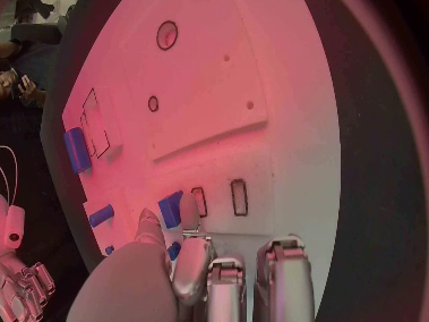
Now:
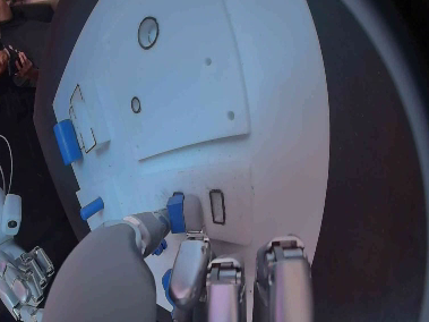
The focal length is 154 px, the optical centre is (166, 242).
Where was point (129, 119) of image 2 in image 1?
[145, 119]
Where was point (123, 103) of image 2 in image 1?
[140, 104]
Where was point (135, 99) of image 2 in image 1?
[152, 98]
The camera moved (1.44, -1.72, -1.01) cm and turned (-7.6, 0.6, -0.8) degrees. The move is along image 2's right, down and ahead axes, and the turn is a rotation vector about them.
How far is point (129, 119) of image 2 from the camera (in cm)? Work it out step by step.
Same point in image 1: (145, 119)
Lens distortion: too large to triangulate
Depth ≈ 12.1 cm
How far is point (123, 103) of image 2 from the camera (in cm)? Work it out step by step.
Same point in image 1: (140, 104)
Lens distortion: too large to triangulate
Depth ≈ 11.4 cm
